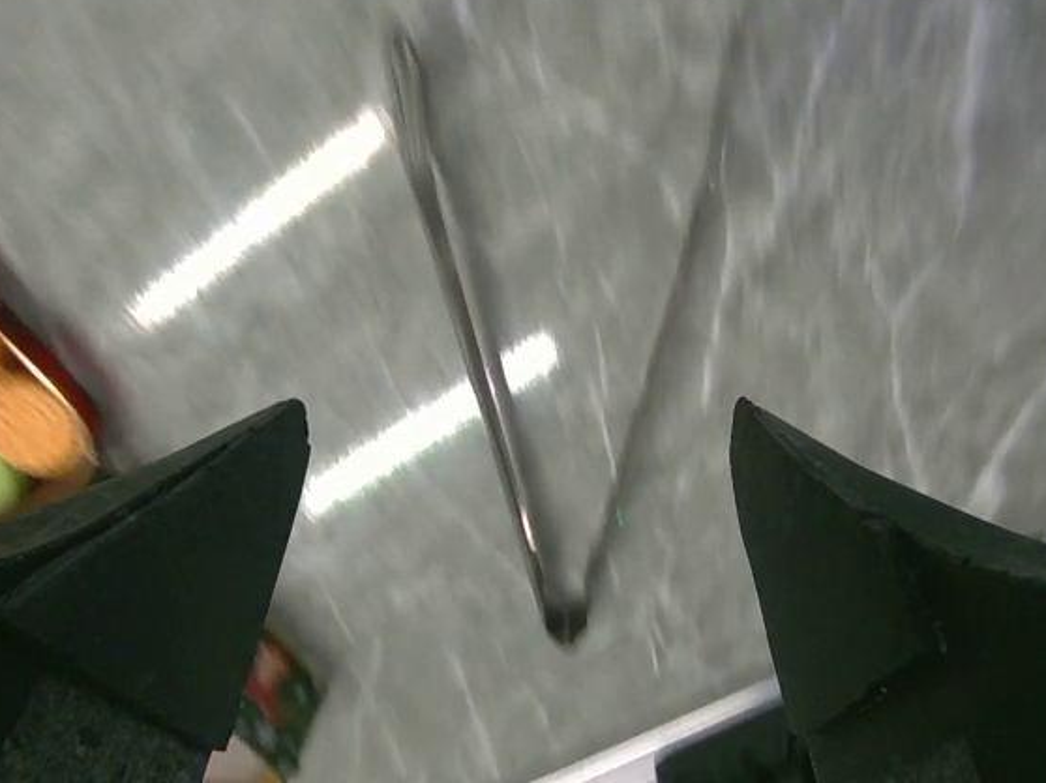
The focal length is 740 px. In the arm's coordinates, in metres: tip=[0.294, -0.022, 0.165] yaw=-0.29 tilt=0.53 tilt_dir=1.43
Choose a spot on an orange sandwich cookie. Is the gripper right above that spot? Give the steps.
Orange sandwich cookie: pixel (36, 435)
Going straight down, the gripper lands at: (564, 246)
Gap right in the image ≈ -0.231 m
Gap up in the image ≈ -0.086 m
Image right, in the arm's axes = (cos(yaw), sin(yaw)) = (cos(-0.29), sin(-0.29)) = (0.958, -0.286)
Image up, in the arm's axes = (-sin(yaw), cos(yaw)) = (0.286, 0.958)
Move = gap right × image right + gap up × image up = -0.231 × (0.958, -0.286) + (-0.086) × (0.286, 0.958) = (-0.246, -0.016) m
Goal = tip + move = (0.294, -0.022) + (-0.246, -0.016) = (0.048, -0.038) m
Length of the move = √((-0.246)² + (-0.016)²) = 0.247 m
Lined up (within 0.02 m)? 0.247 ≥ 0.02, so no
